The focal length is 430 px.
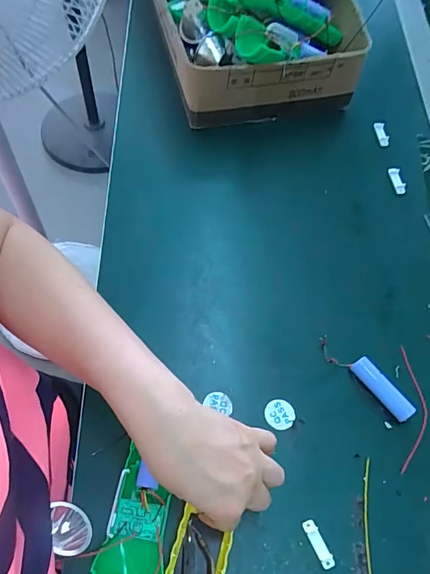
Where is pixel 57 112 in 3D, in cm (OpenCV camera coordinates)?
(-49.3, -52.6, 141.1)

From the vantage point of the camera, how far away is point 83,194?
1603 millimetres

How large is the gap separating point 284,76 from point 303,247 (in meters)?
0.196

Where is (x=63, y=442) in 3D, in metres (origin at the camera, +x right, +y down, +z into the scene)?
(-0.139, 0.143, 0.372)

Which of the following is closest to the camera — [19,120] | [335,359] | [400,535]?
[400,535]

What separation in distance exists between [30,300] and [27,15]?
1.558 ft

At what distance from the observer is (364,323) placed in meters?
0.446

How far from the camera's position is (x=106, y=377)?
0.273 meters

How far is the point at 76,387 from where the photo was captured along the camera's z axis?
1.693ft

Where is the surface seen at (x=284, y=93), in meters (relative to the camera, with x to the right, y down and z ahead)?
(0.081, -0.226, 0.561)

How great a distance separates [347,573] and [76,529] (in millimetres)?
218

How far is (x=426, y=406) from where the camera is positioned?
40.6 cm

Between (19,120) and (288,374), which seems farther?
(19,120)

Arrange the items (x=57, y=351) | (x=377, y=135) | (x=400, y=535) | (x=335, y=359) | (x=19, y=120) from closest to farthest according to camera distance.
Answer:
1. (x=57, y=351)
2. (x=400, y=535)
3. (x=335, y=359)
4. (x=377, y=135)
5. (x=19, y=120)

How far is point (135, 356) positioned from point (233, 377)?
14.3 cm

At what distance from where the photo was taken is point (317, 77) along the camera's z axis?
1.823 ft

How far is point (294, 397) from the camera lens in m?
0.397

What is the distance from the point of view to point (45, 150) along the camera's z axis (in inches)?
59.68

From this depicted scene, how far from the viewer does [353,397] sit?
0.403m

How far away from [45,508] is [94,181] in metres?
1.406

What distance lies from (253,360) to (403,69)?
1.818 ft

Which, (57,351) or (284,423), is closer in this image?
(57,351)
